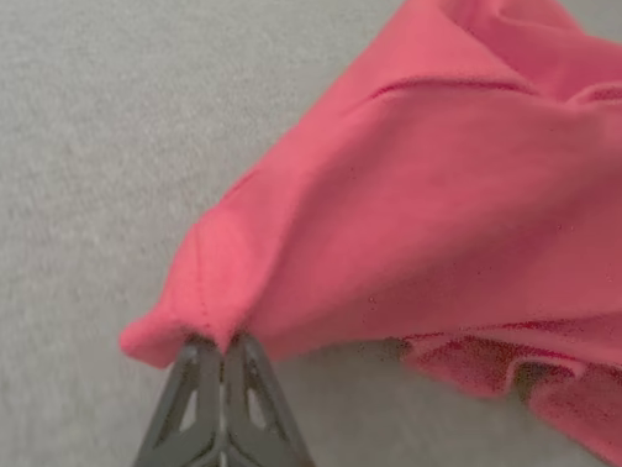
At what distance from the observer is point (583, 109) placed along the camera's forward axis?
12.8cm

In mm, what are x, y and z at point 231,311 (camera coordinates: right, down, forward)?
(-13, 13, 99)

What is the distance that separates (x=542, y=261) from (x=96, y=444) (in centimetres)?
11.0

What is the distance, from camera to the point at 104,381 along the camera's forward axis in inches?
5.46

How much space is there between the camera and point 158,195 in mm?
186

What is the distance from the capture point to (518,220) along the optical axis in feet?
0.42

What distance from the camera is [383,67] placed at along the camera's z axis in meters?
0.12

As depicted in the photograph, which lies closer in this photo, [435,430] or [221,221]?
[221,221]

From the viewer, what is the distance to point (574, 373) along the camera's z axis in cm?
16.3

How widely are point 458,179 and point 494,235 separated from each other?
0.053ft

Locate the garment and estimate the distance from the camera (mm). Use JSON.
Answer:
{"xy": [539, 222], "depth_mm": 139}

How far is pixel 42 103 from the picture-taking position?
0.679ft

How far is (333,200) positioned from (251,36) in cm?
18.4

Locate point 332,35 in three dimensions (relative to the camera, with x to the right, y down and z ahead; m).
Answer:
(0.009, -0.090, 0.291)

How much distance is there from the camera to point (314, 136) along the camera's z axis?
0.379ft

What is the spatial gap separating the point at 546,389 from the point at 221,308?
11.0 cm

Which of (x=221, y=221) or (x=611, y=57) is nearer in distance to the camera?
(x=221, y=221)

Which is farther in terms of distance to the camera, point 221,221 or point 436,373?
point 436,373
